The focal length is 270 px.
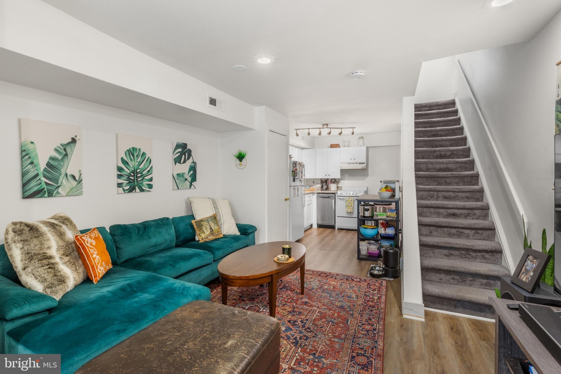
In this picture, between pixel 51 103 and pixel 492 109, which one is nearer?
pixel 51 103

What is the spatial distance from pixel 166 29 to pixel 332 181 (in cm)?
592

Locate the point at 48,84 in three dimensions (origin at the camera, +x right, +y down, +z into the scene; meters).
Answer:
(-1.87, -0.83, 2.20)

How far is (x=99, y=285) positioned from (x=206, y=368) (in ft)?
4.61

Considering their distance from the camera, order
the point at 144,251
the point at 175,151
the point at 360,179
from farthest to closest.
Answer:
the point at 360,179 > the point at 175,151 > the point at 144,251

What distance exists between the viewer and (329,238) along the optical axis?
577cm

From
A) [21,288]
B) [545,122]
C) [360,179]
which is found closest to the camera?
[21,288]

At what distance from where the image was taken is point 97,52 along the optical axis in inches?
82.3

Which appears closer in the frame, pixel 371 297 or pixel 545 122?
pixel 545 122

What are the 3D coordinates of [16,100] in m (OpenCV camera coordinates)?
(-2.14, -0.70, 2.20)

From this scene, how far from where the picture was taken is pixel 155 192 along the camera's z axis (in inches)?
137

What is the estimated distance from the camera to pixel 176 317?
1.56m

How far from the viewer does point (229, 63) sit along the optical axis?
8.74ft

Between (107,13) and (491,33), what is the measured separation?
287 cm

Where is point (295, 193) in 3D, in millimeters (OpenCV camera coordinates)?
(295, 133, 5379)

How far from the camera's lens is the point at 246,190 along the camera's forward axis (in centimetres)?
435

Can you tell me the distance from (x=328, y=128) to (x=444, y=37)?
3926 mm

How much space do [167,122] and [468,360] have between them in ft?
12.8

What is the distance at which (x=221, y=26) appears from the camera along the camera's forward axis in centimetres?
202

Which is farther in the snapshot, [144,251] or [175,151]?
[175,151]

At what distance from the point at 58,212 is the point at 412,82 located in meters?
3.91

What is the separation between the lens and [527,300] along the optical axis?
5.16 feet

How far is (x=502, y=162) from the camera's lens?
9.50 ft
